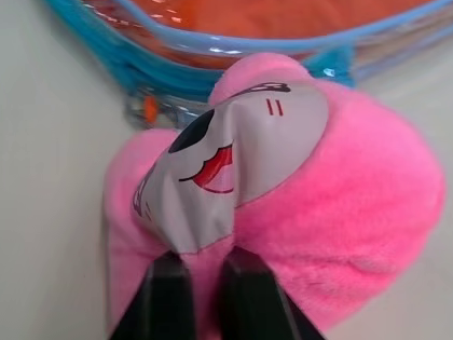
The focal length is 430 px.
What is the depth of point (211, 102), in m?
0.12
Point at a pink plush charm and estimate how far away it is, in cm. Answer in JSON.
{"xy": [302, 174], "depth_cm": 8.7}
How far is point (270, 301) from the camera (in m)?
0.07
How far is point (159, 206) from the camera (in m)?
0.09
